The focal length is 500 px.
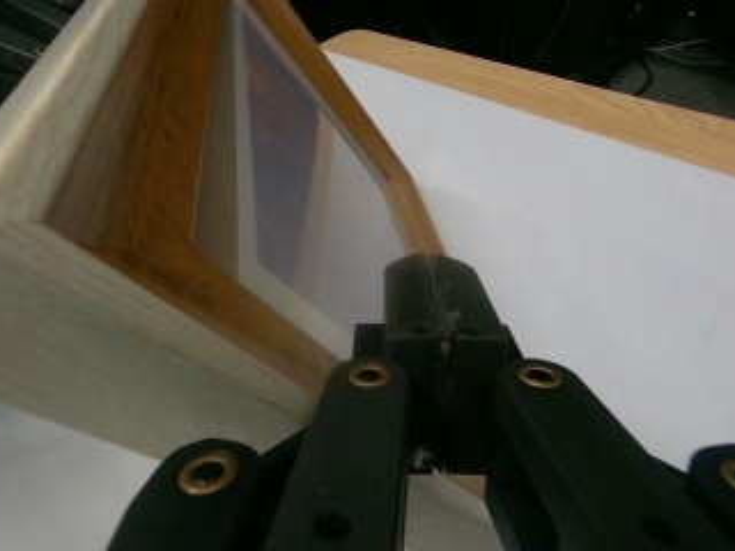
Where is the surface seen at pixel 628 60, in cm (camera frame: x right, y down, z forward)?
(86.1, -71.0, 162.4)

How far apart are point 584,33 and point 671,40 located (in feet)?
1.669

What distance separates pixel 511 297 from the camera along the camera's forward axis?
0.270 meters

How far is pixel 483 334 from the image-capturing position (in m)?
0.080

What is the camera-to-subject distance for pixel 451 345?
81 mm

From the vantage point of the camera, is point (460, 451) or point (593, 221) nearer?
point (460, 451)

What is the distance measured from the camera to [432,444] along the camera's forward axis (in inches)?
3.27

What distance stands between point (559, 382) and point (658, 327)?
8.08 inches

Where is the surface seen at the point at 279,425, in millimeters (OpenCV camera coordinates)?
(-16, 28, 92)

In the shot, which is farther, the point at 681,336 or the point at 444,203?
the point at 444,203

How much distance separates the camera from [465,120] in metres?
0.405

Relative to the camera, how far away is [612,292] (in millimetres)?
260

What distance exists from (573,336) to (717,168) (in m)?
0.203

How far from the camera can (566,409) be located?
0.210 feet

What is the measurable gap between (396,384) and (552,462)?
2.4 cm

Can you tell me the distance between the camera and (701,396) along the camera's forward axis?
0.213 metres

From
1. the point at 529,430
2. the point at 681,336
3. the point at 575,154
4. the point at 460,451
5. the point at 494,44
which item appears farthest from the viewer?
the point at 494,44
